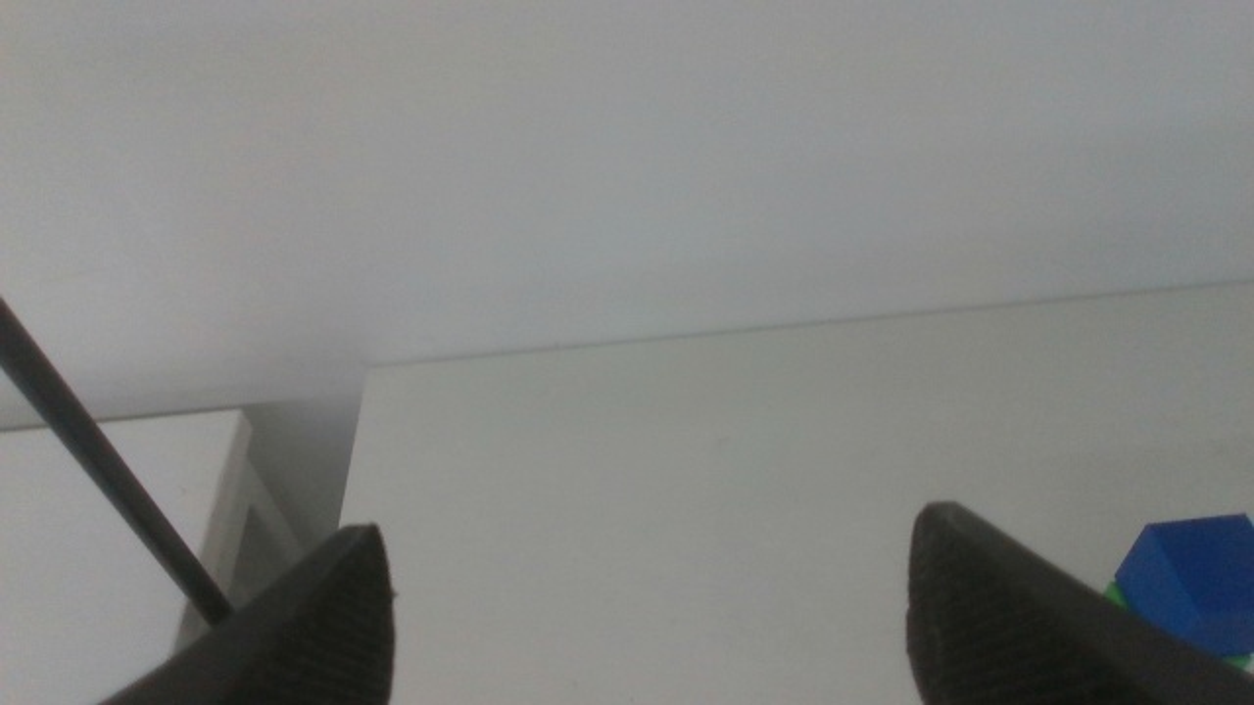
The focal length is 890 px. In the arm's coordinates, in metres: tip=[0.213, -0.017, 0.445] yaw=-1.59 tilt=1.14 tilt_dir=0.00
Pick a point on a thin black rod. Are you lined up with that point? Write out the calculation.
Thin black rod: pixel (102, 453)
Going straight down, the gripper lands: below the picture
Error right in the picture ≈ -0.277 m
Error up in the picture ≈ 0.217 m
Picture right, in the arm's axes = (cos(yaw), sin(yaw)) = (cos(-1.59), sin(-1.59)) = (-0.019, -1.000)
Picture up, in the arm's axes = (-sin(yaw), cos(yaw)) = (1.000, -0.019)
Move = error right × picture right + error up × picture up = -0.277 × (-0.019, -1.000) + 0.217 × (1.000, -0.019) = (0.222, 0.273) m
Goal = tip + move = (0.213, -0.017) + (0.222, 0.273) = (0.435, 0.256) m
Length of the move = √(0.222² + 0.273²) = 0.352 m
Lined up (within 0.02 m)? 0.352 ≥ 0.02, so no
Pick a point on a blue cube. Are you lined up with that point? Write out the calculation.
Blue cube: pixel (1186, 570)
Going straight down, the gripper lands: below the picture
Error right in the picture ≈ 0.252 m
Error up in the picture ≈ 0.164 m
Picture right, in the arm's axes = (cos(yaw), sin(yaw)) = (cos(-1.59), sin(-1.59)) = (-0.019, -1.000)
Picture up, in the arm's axes = (-sin(yaw), cos(yaw)) = (1.000, -0.019)
Move = error right × picture right + error up × picture up = 0.252 × (-0.019, -1.000) + 0.164 × (1.000, -0.019) = (0.159, -0.255) m
Goal = tip + move = (0.213, -0.017) + (0.159, -0.255) = (0.372, -0.272) m
Length of the move = √(0.159² + (-0.255)²) = 0.301 m
Lined up (within 0.02 m)? 0.301 ≥ 0.02, so no
